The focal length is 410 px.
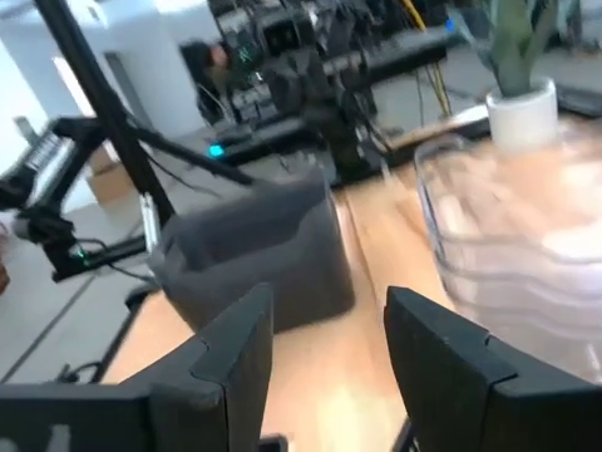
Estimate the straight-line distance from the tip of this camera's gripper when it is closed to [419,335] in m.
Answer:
0.030

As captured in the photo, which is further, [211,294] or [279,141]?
[279,141]

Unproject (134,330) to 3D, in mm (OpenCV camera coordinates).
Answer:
(-226, 143, 546)

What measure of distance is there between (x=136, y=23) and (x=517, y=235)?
5.008 metres

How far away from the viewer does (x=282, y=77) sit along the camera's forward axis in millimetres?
482

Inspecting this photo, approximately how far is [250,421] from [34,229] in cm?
85.9

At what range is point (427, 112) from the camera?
1580mm

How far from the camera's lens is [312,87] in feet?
1.673

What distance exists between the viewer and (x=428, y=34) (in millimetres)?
1126

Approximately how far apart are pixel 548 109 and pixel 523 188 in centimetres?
16.8

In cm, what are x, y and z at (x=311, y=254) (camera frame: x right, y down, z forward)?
(1.0, 2.7, 38.9)

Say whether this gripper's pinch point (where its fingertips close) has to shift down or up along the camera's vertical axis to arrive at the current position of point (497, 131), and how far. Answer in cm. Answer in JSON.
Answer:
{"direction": "up", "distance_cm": 17.2}

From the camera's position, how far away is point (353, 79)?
21.36 inches

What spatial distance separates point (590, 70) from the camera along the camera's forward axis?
11.329 ft

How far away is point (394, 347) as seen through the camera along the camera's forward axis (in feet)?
0.320

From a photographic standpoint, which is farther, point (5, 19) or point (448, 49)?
point (5, 19)

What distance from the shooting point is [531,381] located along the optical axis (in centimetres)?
5.9

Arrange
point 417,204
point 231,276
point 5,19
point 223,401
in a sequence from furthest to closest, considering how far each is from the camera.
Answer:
point 5,19 > point 417,204 > point 231,276 > point 223,401

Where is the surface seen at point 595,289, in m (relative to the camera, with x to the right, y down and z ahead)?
(0.146, 0.031, 0.201)

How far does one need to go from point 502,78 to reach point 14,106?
533.6 cm

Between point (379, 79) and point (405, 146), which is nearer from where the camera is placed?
point (405, 146)

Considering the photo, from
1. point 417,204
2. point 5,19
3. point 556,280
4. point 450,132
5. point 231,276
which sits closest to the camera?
point 556,280

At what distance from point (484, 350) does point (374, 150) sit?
2.355ft

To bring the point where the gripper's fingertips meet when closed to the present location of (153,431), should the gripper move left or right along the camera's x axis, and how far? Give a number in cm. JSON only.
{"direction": "left", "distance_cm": 2.2}

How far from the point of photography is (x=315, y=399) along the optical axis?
1.129 feet

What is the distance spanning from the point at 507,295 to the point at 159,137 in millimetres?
659

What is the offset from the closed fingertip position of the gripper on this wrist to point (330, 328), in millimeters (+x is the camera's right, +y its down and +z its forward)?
(21, 86, 310)
